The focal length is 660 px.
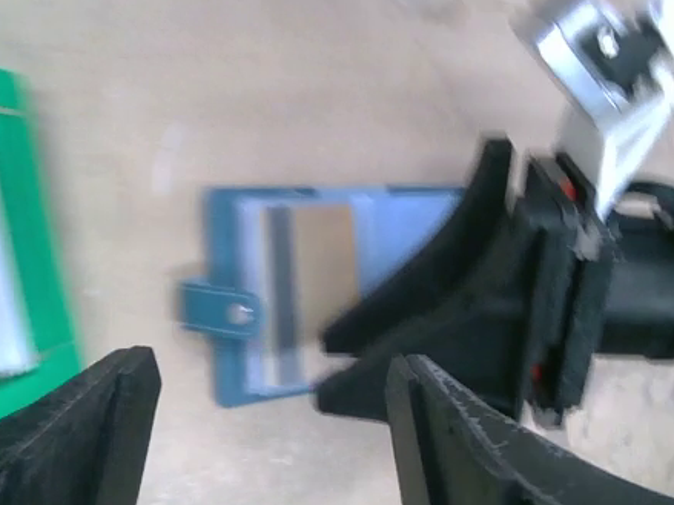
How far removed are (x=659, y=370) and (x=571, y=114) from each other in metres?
0.31

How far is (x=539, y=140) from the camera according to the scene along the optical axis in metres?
0.42

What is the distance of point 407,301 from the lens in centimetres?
30.3

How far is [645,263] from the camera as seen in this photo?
24.2cm

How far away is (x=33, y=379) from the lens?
228 mm

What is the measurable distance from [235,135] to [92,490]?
23.1cm

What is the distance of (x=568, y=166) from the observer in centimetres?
24.4

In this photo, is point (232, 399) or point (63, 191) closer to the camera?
point (63, 191)

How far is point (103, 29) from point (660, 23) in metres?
0.22

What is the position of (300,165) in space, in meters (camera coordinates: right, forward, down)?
(-0.019, 0.339, -0.045)

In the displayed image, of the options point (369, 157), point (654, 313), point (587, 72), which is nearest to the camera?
point (587, 72)

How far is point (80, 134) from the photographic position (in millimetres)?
285

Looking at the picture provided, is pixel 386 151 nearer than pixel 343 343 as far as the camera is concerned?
No

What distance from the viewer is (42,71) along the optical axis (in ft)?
0.91

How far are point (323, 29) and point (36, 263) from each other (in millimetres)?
192

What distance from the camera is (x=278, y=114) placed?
33.3cm

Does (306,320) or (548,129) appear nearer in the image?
(306,320)

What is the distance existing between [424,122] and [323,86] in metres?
0.07

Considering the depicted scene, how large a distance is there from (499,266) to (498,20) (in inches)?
9.18

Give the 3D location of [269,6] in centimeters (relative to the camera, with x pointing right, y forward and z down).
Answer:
(-3.5, 33.2, -12.4)

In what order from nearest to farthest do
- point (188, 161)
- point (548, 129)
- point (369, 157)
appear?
point (188, 161) < point (369, 157) < point (548, 129)

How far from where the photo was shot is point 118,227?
0.961ft

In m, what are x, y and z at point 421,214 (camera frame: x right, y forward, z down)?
(0.045, 0.363, -0.021)
